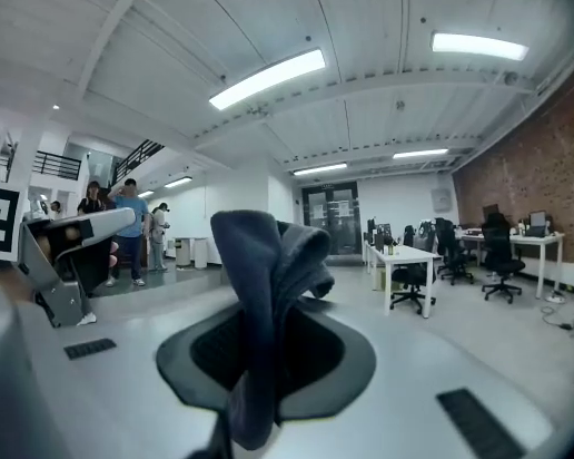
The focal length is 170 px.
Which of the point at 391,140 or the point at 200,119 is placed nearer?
the point at 200,119

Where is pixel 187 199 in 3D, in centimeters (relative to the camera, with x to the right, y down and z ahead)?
(-286.8, -81.9, 426.3)

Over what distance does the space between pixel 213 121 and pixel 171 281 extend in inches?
108.59

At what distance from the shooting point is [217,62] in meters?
1.158

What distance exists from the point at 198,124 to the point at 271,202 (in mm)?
2066

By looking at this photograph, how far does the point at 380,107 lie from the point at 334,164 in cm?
143.1

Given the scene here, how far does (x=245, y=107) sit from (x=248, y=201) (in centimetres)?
194.6

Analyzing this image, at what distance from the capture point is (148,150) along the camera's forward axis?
358.1cm

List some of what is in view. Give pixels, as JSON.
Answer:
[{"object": "cloth", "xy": [264, 301]}]

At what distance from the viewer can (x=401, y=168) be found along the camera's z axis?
4.022m

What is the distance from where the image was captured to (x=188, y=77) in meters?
1.246

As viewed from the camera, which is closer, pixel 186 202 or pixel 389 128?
pixel 389 128

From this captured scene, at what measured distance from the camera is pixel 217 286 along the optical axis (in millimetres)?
3172

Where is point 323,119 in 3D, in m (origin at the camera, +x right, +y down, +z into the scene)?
(0.622, -1.754, 2.367)

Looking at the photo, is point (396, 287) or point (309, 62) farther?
point (396, 287)

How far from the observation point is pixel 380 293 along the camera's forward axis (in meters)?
2.686

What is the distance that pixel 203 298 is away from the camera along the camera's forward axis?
254.4 cm

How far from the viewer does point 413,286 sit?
83.32 inches
